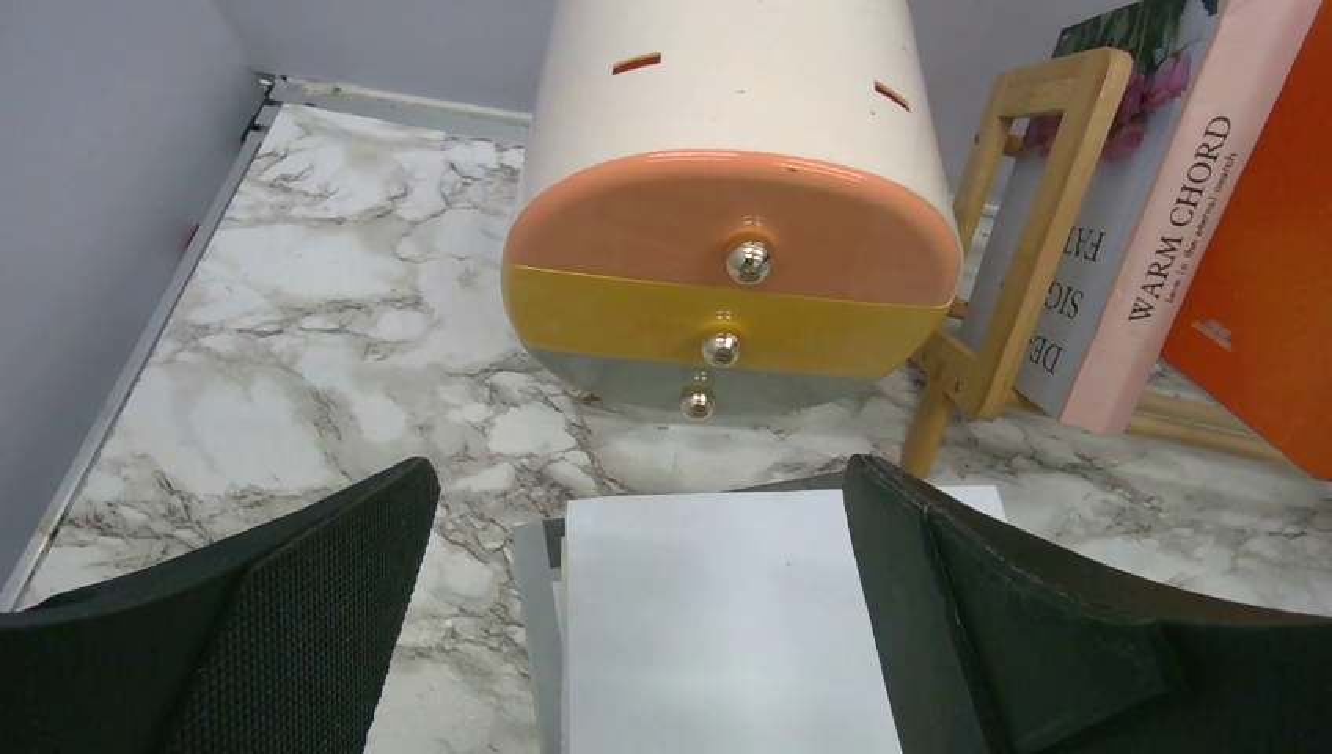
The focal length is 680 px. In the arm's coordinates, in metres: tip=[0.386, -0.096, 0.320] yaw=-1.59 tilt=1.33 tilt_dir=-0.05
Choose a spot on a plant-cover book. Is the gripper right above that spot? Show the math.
Plant-cover book: pixel (1213, 47)
Where the gripper would land: (618, 546)
Gap right in the image ≈ 0.258 m
Gap up in the image ≈ 0.218 m
Image right, in the arm's axes = (cos(yaw), sin(yaw)) = (cos(-1.59), sin(-1.59)) = (-0.019, -1.000)
Image up, in the arm's axes = (-sin(yaw), cos(yaw)) = (1.000, -0.019)
Move = gap right × image right + gap up × image up = 0.258 × (-0.019, -1.000) + 0.218 × (1.000, -0.019) = (0.213, -0.262) m
Target = tip + move = (0.386, -0.096) + (0.213, -0.262) = (0.599, -0.358) m
Length of the move = √(0.213² + (-0.262)²) = 0.338 m
Lined up (within 0.02 m)? 0.338 ≥ 0.02, so no
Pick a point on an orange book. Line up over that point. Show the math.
Orange book: pixel (1251, 333)
Where the gripper would land: (618, 546)
Gap right in the image ≈ 0.316 m
Gap up in the image ≈ 0.120 m
Image right, in the arm's axes = (cos(yaw), sin(yaw)) = (cos(-1.59), sin(-1.59)) = (-0.019, -1.000)
Image up, in the arm's axes = (-sin(yaw), cos(yaw)) = (1.000, -0.019)
Move = gap right × image right + gap up × image up = 0.316 × (-0.019, -1.000) + 0.120 × (1.000, -0.019) = (0.114, -0.318) m
Target = tip + move = (0.386, -0.096) + (0.114, -0.318) = (0.500, -0.414) m
Length of the move = √(0.114² + (-0.318)²) = 0.338 m
Lined up before the move (within 0.02 m)? 0.338 ≥ 0.02, so no
